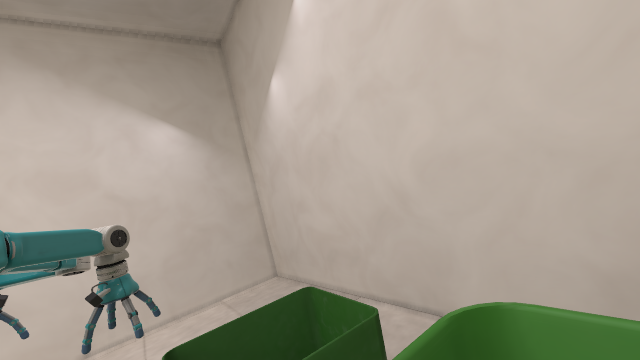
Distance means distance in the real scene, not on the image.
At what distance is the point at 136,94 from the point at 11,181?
107.5 centimetres

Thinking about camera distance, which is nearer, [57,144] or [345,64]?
[345,64]

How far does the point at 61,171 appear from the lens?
205.3 centimetres

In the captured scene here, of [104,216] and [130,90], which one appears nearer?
[104,216]

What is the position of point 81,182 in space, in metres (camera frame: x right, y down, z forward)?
(-1.859, 0.019, 2.105)

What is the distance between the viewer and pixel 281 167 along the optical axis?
2.350 meters

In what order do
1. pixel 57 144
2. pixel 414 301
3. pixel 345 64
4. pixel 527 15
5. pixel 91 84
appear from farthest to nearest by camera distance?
pixel 91 84 → pixel 57 144 → pixel 345 64 → pixel 414 301 → pixel 527 15

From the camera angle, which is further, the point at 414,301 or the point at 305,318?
the point at 414,301

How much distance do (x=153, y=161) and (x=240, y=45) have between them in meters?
1.342

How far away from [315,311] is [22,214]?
225.8 centimetres

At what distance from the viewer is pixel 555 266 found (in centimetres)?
91.3

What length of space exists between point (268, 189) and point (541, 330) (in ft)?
8.323

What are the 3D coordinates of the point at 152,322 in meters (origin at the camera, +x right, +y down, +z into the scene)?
(-1.356, 1.154, 2.187)

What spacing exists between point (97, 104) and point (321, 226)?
2121mm

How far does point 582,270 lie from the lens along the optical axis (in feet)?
2.818

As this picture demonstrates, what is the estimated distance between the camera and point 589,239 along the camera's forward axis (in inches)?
32.77

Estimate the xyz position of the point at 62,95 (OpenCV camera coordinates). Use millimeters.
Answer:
(-2039, -669, 2140)

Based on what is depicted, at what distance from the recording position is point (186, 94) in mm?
2666

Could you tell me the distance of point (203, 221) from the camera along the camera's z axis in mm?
2537

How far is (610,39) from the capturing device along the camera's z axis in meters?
0.727

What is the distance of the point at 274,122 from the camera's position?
2.307 metres

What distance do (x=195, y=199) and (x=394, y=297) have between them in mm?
1939

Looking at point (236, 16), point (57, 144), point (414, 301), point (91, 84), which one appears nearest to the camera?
point (414, 301)
